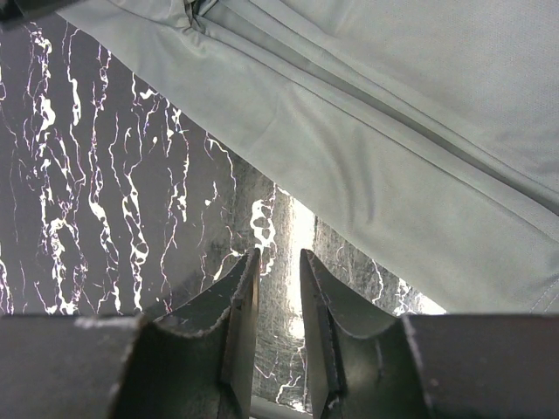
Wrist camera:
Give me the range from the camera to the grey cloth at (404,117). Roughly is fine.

26 centimetres

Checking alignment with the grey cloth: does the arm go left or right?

right

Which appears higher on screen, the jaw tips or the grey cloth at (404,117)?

the grey cloth at (404,117)

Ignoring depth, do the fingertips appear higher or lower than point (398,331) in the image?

higher

